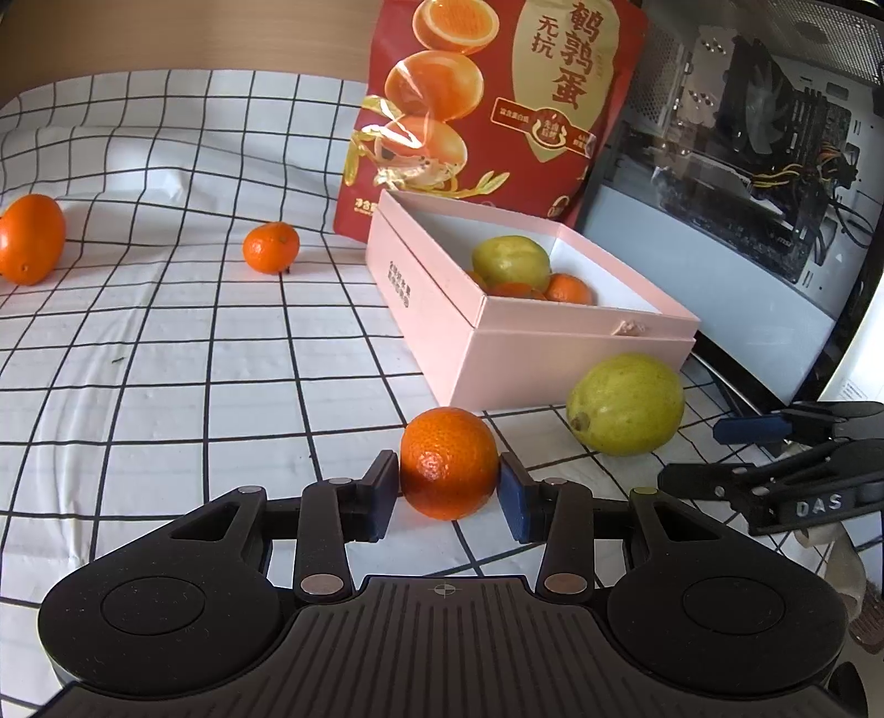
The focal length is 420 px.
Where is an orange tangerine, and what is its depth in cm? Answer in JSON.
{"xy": [449, 463], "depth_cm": 13.1}
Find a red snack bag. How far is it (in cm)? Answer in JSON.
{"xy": [487, 105], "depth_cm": 32.3}
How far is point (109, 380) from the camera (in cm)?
16.3
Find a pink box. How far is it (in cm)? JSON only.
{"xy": [531, 354], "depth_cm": 21.3}
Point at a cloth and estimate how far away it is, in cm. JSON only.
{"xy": [101, 313], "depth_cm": 20.1}
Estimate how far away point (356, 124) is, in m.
0.343
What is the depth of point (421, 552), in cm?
14.5
